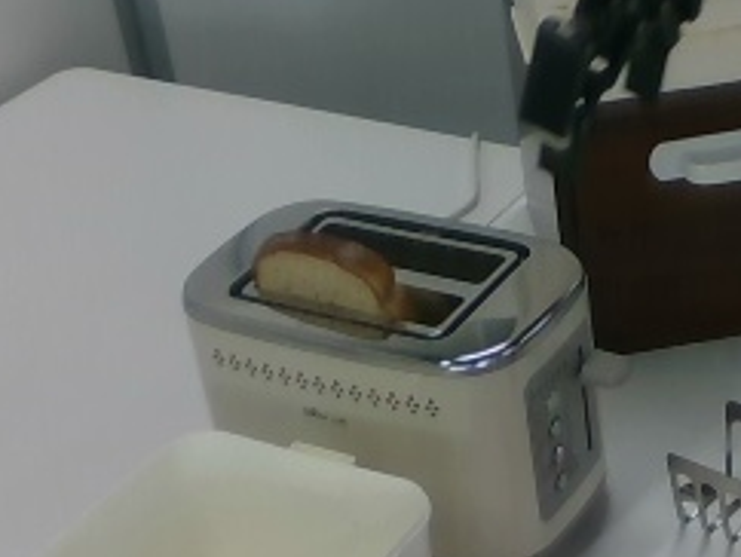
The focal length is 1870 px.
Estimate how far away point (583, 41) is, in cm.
92.7
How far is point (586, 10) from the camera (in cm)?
95.3
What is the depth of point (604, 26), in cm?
94.7
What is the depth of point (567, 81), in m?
0.94
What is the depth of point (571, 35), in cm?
93.0
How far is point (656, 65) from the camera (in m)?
1.05
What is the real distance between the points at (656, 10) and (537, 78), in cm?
8.3
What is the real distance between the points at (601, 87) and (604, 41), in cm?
2.6
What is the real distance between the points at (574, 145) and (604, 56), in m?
0.05
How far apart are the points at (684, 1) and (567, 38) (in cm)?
14.1
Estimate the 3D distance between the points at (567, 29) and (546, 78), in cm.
2.8
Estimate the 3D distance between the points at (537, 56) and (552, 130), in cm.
4.0
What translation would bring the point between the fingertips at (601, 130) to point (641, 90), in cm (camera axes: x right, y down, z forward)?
2.3, -2.5, 2.7
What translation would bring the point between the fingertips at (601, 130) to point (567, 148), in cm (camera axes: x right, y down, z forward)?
-1.8, 1.4, -5.1
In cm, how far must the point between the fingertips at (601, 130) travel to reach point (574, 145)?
5.6
